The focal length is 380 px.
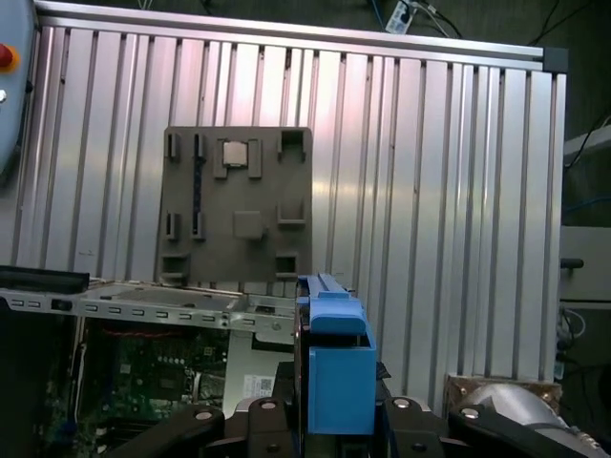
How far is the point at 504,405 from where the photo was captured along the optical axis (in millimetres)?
483

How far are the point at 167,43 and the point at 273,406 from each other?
575mm

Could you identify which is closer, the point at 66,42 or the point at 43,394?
the point at 43,394

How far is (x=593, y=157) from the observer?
1.433m

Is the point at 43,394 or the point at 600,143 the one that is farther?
the point at 600,143

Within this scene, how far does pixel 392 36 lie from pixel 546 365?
20.88 inches

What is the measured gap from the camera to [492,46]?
1.835 feet

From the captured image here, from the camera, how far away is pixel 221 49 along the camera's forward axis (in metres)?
0.549

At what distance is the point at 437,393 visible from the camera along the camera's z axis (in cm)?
53.4

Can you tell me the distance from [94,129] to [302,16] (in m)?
1.156

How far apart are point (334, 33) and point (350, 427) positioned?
0.566 metres

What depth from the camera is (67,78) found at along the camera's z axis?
1.766ft

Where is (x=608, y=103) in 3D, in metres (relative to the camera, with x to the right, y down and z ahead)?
(1.160, -0.494, 1.423)

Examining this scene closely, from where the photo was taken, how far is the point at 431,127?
0.553m

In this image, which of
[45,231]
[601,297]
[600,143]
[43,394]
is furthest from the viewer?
[600,143]

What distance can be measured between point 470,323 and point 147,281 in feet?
1.512

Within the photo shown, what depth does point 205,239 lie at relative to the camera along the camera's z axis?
0.526 metres

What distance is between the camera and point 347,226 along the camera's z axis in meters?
0.541

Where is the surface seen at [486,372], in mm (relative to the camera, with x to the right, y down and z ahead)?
(262, 199, 537)

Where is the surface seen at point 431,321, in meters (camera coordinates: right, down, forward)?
(0.182, 0.125, 0.538)

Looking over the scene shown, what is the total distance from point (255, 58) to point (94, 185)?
29.4cm

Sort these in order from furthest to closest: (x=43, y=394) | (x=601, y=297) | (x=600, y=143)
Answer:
(x=600, y=143) > (x=601, y=297) > (x=43, y=394)

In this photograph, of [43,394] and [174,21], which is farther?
[174,21]
